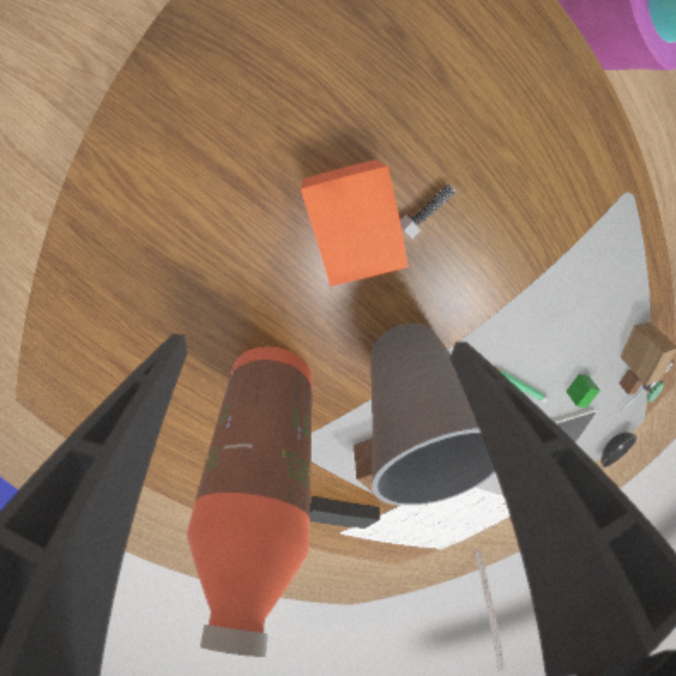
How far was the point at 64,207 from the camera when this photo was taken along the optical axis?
16.1cm

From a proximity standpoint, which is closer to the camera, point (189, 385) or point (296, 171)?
point (296, 171)

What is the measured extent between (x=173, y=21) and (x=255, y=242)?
151 mm

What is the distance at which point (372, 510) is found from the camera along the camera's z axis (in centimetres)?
40.5

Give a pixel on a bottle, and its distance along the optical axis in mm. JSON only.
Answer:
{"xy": [254, 498], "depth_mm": 143}

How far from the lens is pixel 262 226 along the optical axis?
0.186 metres

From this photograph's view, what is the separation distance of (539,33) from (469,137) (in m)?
0.099

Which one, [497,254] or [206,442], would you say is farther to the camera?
[206,442]

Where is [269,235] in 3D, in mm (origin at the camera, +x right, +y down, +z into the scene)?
(-42, -62, 190)

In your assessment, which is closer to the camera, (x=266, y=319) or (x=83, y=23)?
(x=266, y=319)

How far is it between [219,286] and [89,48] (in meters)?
0.915

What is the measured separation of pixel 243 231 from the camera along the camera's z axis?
0.613 feet

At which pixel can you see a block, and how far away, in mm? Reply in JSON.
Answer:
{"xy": [355, 221], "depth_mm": 155}

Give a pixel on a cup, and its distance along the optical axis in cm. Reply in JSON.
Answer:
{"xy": [420, 418], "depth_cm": 15.7}

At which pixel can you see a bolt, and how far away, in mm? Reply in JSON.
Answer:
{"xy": [426, 211], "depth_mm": 179}

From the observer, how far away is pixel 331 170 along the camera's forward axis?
0.554 ft

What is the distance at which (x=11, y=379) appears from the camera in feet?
3.643

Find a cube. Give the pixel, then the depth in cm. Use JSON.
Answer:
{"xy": [582, 391], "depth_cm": 28.6}

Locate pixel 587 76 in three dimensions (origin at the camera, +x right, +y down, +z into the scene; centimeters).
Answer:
(18.8, -16.8, 13.0)

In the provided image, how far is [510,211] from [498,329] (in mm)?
96

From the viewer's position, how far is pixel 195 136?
14.9 centimetres

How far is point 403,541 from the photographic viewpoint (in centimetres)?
53.0

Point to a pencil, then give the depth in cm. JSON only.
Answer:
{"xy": [526, 387], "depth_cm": 28.3}
